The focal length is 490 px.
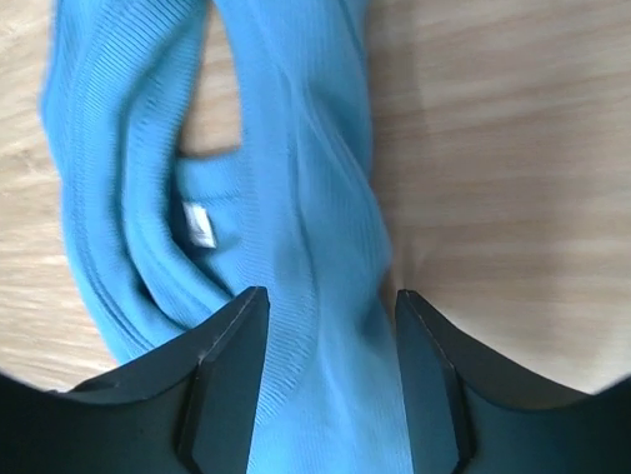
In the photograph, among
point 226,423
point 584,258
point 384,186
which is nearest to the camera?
point 226,423

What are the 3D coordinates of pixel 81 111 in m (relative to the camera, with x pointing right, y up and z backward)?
(-0.085, 0.045, -0.181)

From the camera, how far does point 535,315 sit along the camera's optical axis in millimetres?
132

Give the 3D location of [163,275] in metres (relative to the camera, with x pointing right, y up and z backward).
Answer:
(-0.059, -0.015, -0.191)

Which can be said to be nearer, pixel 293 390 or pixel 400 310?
pixel 400 310

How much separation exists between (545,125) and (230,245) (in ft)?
0.363

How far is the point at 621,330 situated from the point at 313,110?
9.9cm

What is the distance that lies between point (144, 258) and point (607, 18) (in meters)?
0.167

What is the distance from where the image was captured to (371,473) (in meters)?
0.166

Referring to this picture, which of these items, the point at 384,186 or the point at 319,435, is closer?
the point at 384,186

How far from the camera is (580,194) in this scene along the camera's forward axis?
0.116 m

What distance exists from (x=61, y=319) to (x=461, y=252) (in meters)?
0.238

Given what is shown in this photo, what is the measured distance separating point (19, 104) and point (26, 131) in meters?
0.013

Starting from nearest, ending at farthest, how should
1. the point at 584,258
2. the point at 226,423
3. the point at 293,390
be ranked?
the point at 226,423 < the point at 584,258 < the point at 293,390

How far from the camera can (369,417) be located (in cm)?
15.8

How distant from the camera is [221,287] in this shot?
0.185 metres

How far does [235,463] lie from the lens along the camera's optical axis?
0.106 metres

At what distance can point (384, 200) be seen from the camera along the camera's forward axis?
0.146 metres

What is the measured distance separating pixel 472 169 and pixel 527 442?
0.297ft

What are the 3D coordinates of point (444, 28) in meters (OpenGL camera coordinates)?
(0.032, 0.052, -0.121)

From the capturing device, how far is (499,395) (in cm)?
6.6

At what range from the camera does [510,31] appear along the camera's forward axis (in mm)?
113

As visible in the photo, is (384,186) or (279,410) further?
(279,410)
